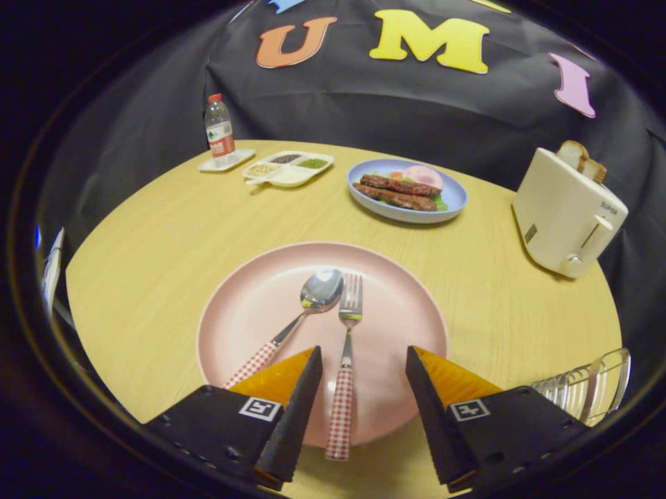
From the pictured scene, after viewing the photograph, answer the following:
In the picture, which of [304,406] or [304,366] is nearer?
[304,406]

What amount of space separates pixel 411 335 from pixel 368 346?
1.45 inches

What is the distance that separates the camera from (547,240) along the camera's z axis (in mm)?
196

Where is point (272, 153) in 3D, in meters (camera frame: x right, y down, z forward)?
(-0.165, -0.278, 0.509)

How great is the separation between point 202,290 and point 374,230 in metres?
0.223

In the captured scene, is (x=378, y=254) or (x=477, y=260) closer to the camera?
(x=378, y=254)

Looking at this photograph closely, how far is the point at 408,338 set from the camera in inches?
6.32

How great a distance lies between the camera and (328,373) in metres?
0.142

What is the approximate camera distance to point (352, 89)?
1.560 feet

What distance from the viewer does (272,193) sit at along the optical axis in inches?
14.06

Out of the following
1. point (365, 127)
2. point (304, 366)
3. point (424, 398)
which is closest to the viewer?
point (424, 398)

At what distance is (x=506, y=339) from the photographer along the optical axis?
0.150 metres

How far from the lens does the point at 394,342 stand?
0.523ft

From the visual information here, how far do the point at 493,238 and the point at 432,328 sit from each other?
22.1 centimetres

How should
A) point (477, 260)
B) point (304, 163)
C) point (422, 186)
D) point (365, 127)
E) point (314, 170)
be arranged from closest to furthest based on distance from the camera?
point (477, 260) → point (422, 186) → point (314, 170) → point (304, 163) → point (365, 127)

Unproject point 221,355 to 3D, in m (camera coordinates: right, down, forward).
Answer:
(-0.096, 0.096, 0.145)

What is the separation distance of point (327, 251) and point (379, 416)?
0.172 meters

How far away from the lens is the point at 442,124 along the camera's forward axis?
0.458m

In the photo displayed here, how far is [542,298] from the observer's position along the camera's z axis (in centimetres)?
18.2

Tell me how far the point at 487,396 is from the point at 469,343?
4.64 inches

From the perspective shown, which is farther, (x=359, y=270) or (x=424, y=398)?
(x=359, y=270)

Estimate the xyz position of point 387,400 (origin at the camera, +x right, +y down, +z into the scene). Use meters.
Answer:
(0.032, 0.123, 0.119)

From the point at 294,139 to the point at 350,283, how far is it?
652mm
